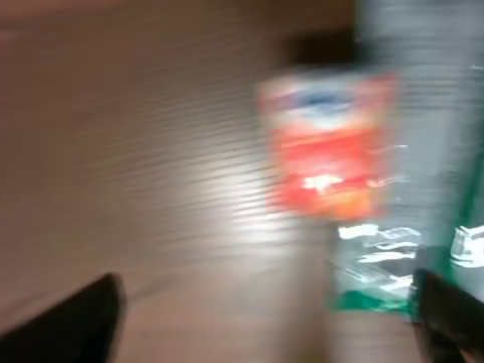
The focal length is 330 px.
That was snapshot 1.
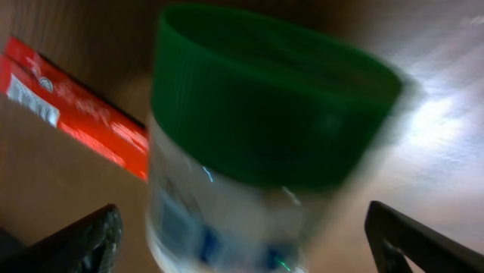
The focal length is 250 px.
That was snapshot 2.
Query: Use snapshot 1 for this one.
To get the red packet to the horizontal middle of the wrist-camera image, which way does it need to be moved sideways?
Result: left
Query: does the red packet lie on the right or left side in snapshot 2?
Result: left
